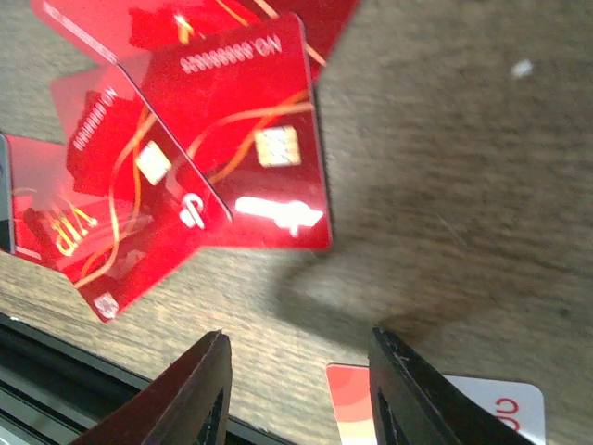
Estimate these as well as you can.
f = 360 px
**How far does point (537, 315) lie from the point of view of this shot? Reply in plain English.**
Along the camera's viewing axis, point (537, 315) is 7.7 cm out.

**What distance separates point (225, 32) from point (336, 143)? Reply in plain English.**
Measured point to point, point (225, 32) and point (336, 143) are 3.6 cm apart.

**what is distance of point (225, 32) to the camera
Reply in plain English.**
The camera is separated from point (225, 32) by 8.2 cm.

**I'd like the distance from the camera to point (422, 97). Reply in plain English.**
From the look of it, point (422, 97) is 7.1 cm from the camera.

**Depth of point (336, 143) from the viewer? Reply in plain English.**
From the lens, point (336, 143) is about 8.2 cm away.

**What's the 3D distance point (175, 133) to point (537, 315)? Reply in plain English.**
The 3D distance between point (175, 133) and point (537, 315) comes to 9.7 cm.

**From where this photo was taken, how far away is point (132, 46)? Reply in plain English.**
Measured from the camera, point (132, 46) is 9.3 cm away.

